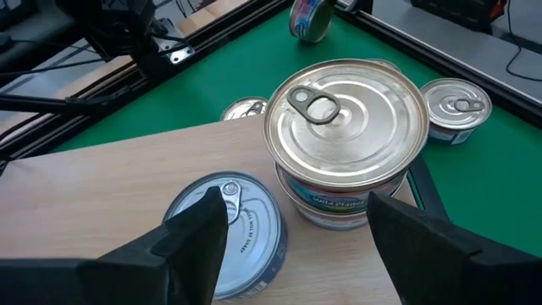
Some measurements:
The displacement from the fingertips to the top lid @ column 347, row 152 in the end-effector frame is 26 mm to the right, 8 mm up and 32 mm forward.
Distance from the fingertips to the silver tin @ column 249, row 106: 373 mm.
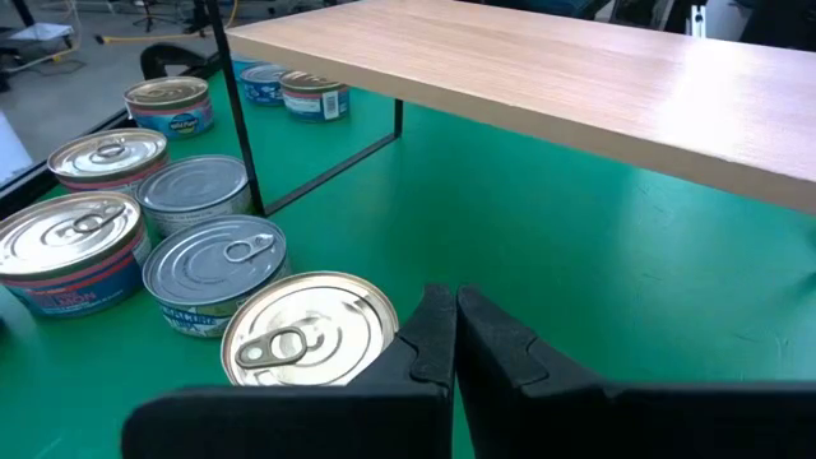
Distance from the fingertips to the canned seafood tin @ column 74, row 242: 286 mm.
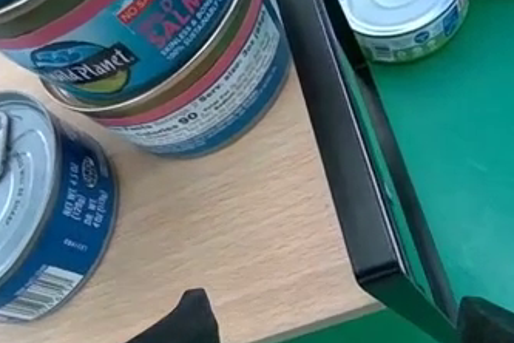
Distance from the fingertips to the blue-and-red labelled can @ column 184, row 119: 87 mm.
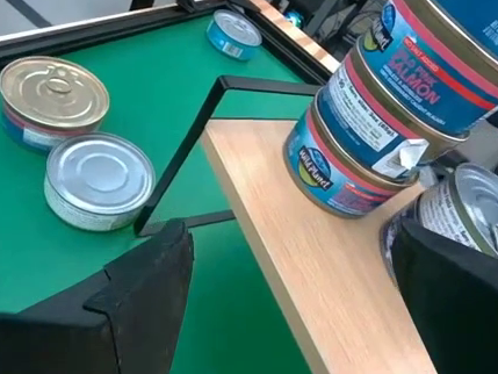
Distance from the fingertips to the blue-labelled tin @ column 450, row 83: 120 mm.
